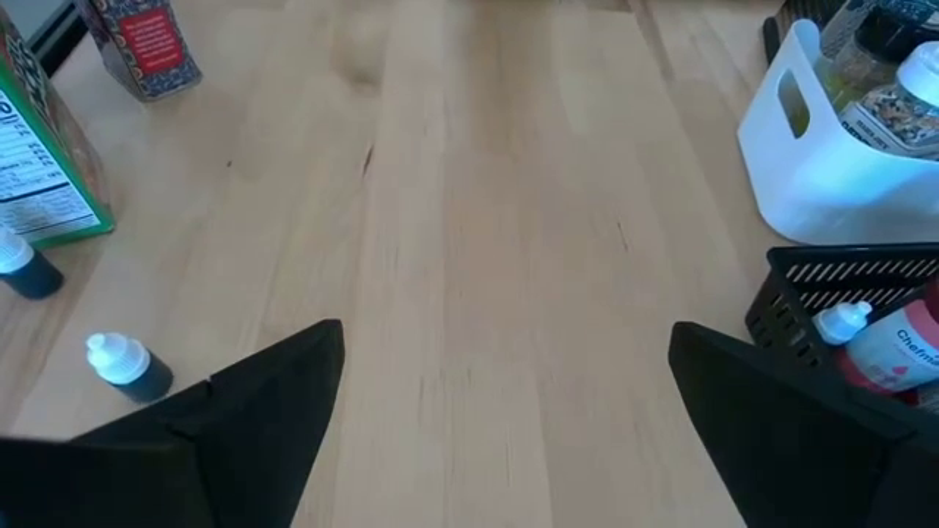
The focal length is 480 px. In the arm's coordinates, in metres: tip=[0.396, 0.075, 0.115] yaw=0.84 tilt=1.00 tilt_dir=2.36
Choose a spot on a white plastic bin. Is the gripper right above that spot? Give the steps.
White plastic bin: at (842, 192)
Spot straight below the gripper: (469, 473)
Offset right in the picture ≈ 0.212 m
Offset up in the picture ≈ 0.143 m
Picture right, in the arm's axes = (cos(yaw), sin(yaw)) = (cos(0.84), sin(0.84)) = (0.667, 0.745)
Picture up, in the arm's axes = (-sin(yaw), cos(yaw)) = (-0.745, 0.667)
Move = offset right · picture right + offset up · picture up = 0.212 · (0.667, 0.745) + 0.143 · (-0.745, 0.667) = (0.035, 0.253) m
Goal = tip + move = (0.396, 0.075) + (0.035, 0.253) = (0.431, 0.328) m
Length of the move = √(0.035² + 0.253²) = 0.255 m
Lined up (within 0.02 m)? 0.255 ≥ 0.02, so no
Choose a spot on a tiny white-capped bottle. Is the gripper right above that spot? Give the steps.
Tiny white-capped bottle: at (128, 367)
Spot straight below the gripper: (469, 473)
Offset right in the picture ≈ -0.143 m
Offset up in the picture ≈ 0.030 m
Picture right, in the arm's axes = (cos(yaw), sin(yaw)) = (cos(0.84), sin(0.84)) = (0.667, 0.745)
Picture up, in the arm's axes = (-sin(yaw), cos(yaw)) = (-0.745, 0.667)
Move = offset right · picture right + offset up · picture up = -0.143 · (0.667, 0.745) + 0.030 · (-0.745, 0.667) = (-0.118, -0.087) m
Goal = tip + move = (0.396, 0.075) + (-0.118, -0.087) = (0.278, -0.012) m
Length of the move = √((-0.118)² + (-0.087)²) = 0.147 m
Lined up (within 0.02 m)? 0.147 ≥ 0.02, so no
